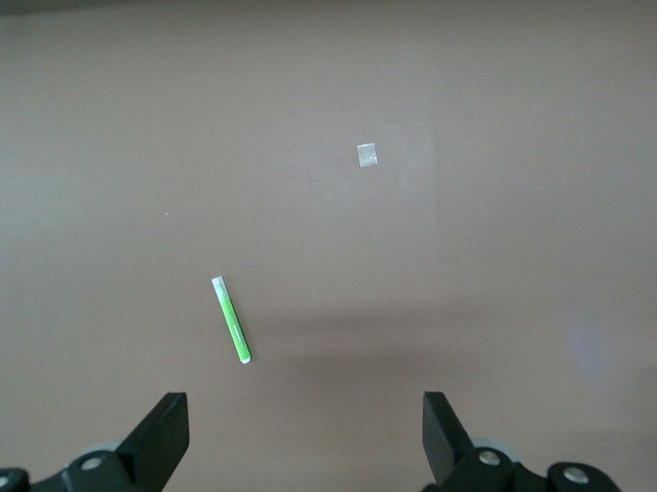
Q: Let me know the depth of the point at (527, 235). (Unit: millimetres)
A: 533 millimetres
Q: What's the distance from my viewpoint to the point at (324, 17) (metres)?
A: 0.535 metres
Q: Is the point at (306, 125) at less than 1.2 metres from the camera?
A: yes
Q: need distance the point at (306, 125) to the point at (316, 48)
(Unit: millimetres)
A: 104 millimetres
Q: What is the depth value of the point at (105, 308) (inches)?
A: 23.4 inches
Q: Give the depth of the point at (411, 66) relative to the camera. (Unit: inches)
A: 20.9 inches
